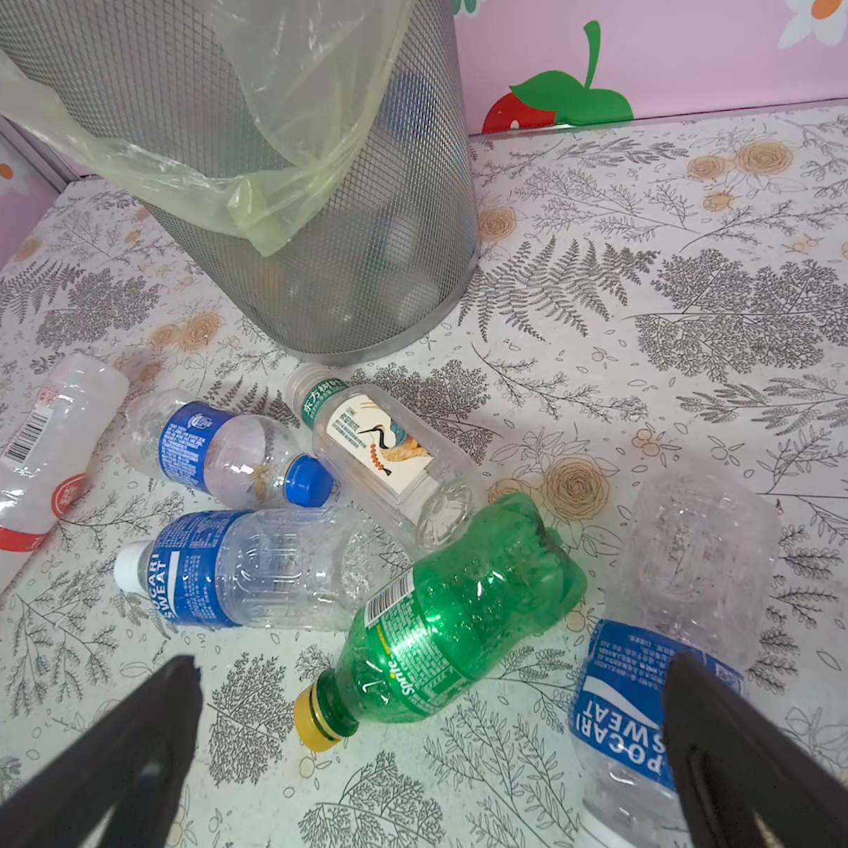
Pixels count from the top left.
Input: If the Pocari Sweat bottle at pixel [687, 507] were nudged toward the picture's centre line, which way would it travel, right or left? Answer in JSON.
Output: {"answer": "left"}
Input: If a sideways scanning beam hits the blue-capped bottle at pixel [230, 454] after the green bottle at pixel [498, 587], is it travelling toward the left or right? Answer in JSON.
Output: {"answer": "left"}
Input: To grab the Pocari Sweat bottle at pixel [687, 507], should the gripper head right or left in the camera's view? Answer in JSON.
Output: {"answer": "right"}
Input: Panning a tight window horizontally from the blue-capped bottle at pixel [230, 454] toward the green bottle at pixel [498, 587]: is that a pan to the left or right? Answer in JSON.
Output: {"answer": "right"}
